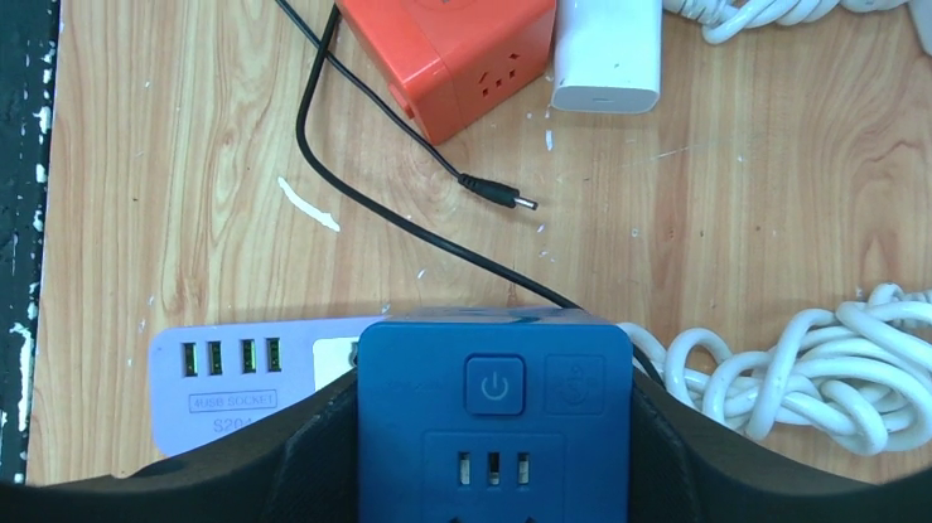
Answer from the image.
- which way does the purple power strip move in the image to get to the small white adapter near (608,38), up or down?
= up
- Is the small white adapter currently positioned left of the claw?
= nope
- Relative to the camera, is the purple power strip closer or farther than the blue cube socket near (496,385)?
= farther
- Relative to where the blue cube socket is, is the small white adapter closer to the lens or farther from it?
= farther
